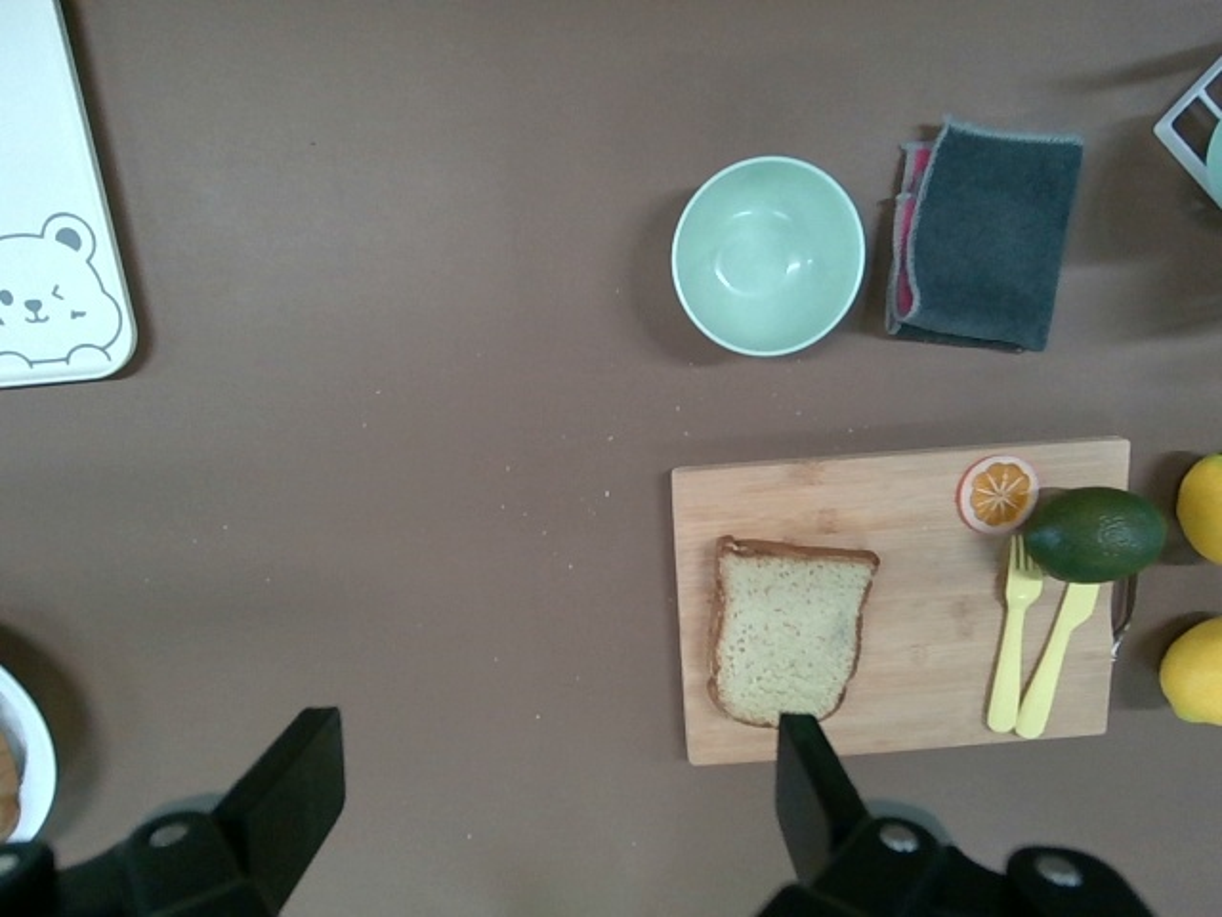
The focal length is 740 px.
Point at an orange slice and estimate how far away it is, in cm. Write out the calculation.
Location: (999, 488)
Opposite edges: (998, 455), (998, 533)
Size in pixels = 533 - 455 = 78 px
Real size ≈ 5.8 cm
Distance from the camera = focal length * real size / size in pixels = 740 * 5.8 / 78 = 55.0 cm
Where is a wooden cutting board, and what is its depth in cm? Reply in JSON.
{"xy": [930, 621], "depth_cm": 55.6}
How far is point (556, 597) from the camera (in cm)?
56.3
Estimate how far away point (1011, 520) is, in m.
0.534
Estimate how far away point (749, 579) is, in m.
0.527
